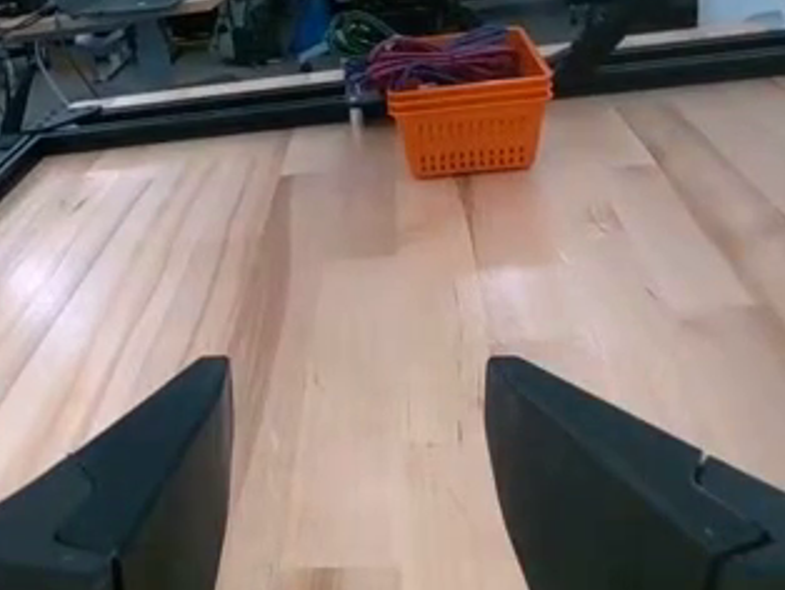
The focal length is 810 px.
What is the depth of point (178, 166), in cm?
71.0
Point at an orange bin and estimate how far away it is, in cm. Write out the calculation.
Pixel: (466, 123)
Edges: (406, 157), (550, 82)
Apparent size = √((550 - 406)² + (157 - 82)²) = 162 px
Physical size ≈ 11.1 cm
Distance = focal length · physical size / apparent size = 810 · 11.1 / 162 = 55.5 cm
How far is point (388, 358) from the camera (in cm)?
41.5
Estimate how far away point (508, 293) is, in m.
0.451
